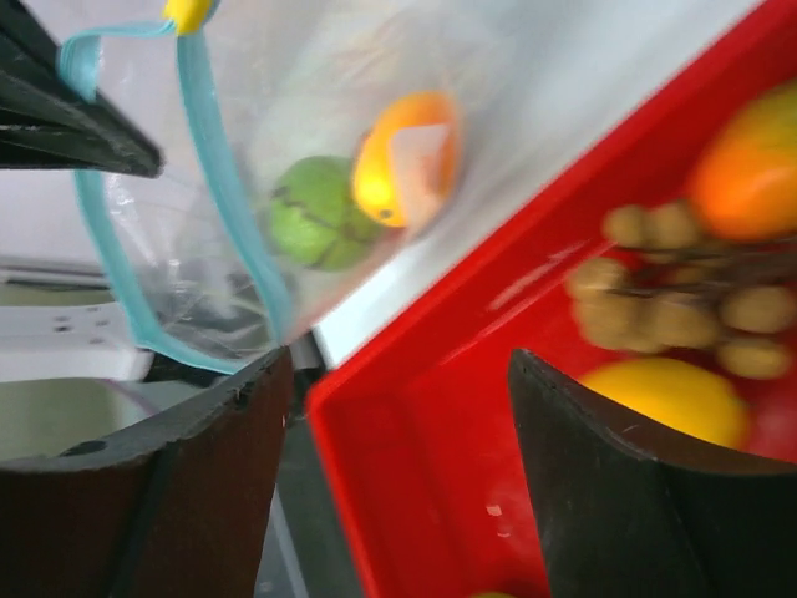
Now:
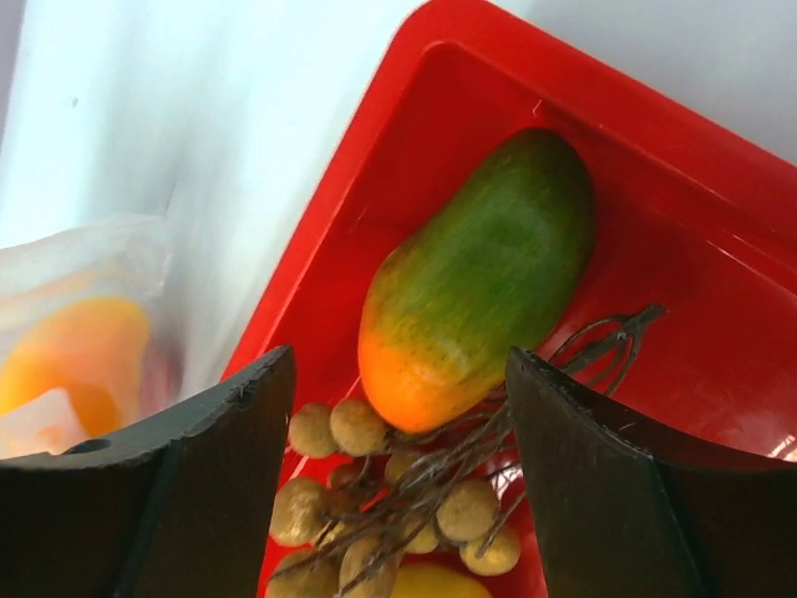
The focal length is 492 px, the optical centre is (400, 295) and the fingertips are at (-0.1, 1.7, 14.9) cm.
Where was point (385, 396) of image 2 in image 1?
[732, 195]
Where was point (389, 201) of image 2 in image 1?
out of view
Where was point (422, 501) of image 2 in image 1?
[731, 283]
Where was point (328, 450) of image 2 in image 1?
[640, 240]
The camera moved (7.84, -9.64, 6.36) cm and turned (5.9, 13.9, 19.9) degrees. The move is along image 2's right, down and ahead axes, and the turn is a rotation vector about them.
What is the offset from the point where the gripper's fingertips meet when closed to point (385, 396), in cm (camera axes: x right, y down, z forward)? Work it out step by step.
Same point in image 1: (732, 195)
Lens distortion: small
Without the rotation = (732, 195) rotated by (-5.9, -13.9, -19.9) degrees = (540, 180)
Disparity in y = 180 - 396 = -216 px
Pixels from centre = 180 - 295 = -115 px
Depth = (focal length * move down - pixels from centre * move ahead) / disparity = (492 * (-9.64) - (-115) * 6.36) / (-216) = (-4742.88 - (-731.4)) / (-216) = -4011.48 / (-216) = 18.6 cm
Right of the camera = (x - centre x) * depth / focal length = (385 - 400) * 18.6 / 492 = -0.6 cm
Down from the camera = (y - centre y) * depth / focal length = (396 - 295) * 18.6 / 492 = 3.8 cm
From the fingertips = (right, down, depth) - fingertips = (-0.6, 3.8, 18.6) - (-0.1, 1.7, 14.9) = (-0.5, 2.1, 3.7) cm
Is that point where the fingertips would close? no
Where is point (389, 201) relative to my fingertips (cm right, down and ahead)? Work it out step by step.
Same point in image 1: out of view, so can't triangulate
Depth: about 18.0 cm
Right of the camera = (x - centre x) * depth / focal length = (389 - 400) * 18.0 / 492 = -0.4 cm
Down from the camera = (y - centre y) * depth / focal length = (201 - 295) * 18.0 / 492 = -3.4 cm
From the fingertips = (right, down, depth) - fingertips = (-0.4, -3.4, 18.0) - (-0.1, 1.7, 14.9) = (-0.3, -5.1, 3.1) cm
Is that point where the fingertips would close? no
